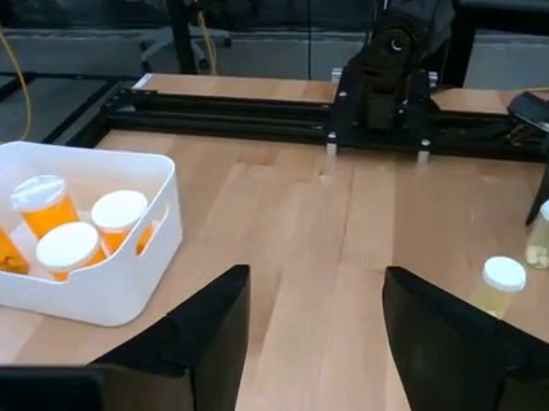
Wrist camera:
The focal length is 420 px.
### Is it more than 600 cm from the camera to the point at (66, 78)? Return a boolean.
false

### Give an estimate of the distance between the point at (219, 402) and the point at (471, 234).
Measured point to point, the point at (219, 402) and the point at (471, 234) are 37.7 cm apart.

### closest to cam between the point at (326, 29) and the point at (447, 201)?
Of the point at (326, 29) and the point at (447, 201), nearest the camera position is the point at (447, 201).

